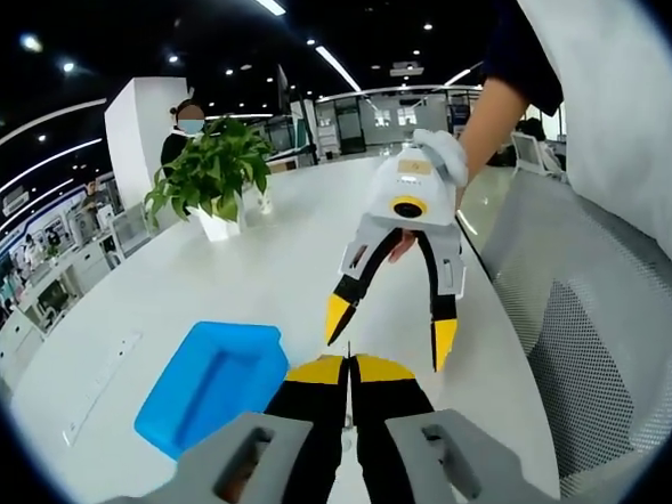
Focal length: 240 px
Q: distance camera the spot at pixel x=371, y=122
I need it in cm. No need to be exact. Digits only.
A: 500
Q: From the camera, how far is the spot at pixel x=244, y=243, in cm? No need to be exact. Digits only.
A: 59
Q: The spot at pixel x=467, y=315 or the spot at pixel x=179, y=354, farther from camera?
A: spot at pixel x=467, y=315
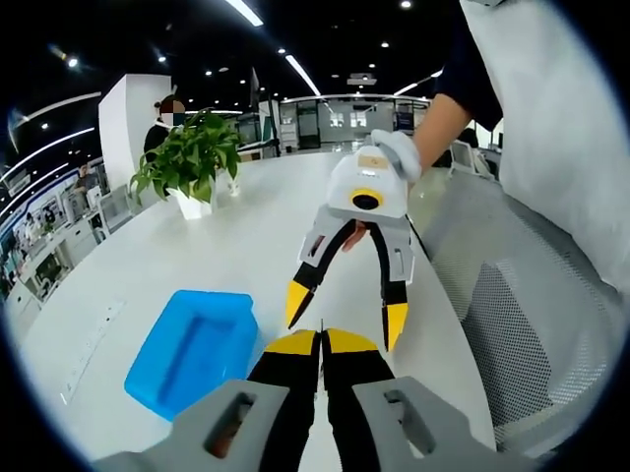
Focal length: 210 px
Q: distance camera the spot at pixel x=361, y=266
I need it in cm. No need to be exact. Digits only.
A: 33
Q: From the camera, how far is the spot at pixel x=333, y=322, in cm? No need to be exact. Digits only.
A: 24
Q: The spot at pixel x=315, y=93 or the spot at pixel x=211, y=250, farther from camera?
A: spot at pixel x=315, y=93
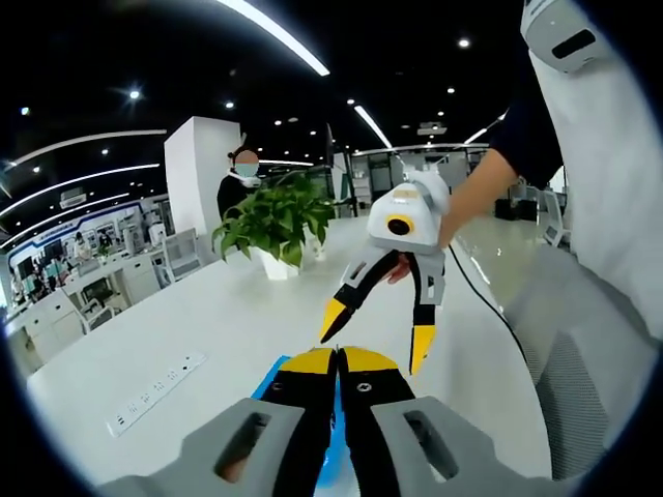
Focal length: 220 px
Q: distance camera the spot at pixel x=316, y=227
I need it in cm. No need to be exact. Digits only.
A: 63
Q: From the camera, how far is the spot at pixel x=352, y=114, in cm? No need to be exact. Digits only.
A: 406
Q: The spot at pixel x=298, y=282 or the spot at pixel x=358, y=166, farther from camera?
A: spot at pixel x=358, y=166
